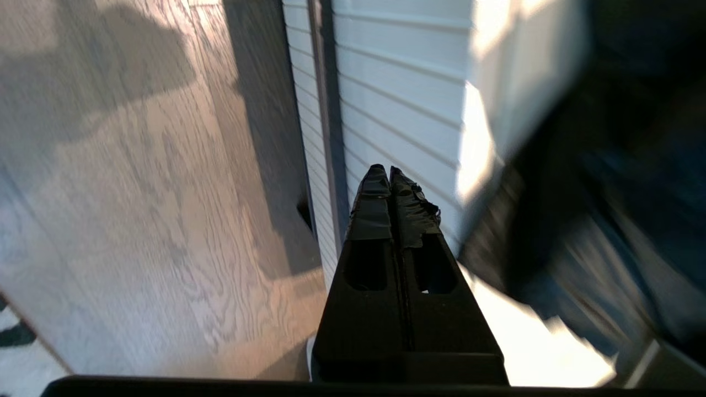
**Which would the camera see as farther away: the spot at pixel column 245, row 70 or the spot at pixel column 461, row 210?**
The spot at pixel column 245, row 70, by depth.

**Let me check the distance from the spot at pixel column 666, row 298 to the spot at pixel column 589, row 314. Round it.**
That's roughly 3 cm.

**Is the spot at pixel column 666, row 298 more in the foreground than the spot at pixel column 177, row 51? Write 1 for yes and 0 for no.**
1

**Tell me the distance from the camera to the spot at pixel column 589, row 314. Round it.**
Close to 18 cm.

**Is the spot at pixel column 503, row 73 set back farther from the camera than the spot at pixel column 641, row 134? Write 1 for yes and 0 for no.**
1

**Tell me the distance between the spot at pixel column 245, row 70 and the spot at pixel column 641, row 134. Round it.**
About 48 cm apart.

